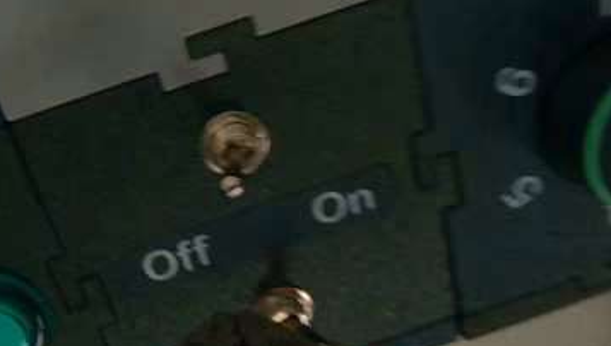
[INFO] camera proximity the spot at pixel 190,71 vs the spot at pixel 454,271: The spot at pixel 190,71.
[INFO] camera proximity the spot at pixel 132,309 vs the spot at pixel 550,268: The spot at pixel 132,309.
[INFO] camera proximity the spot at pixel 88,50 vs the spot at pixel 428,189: The spot at pixel 88,50.
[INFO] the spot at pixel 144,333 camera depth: 0.199 m.
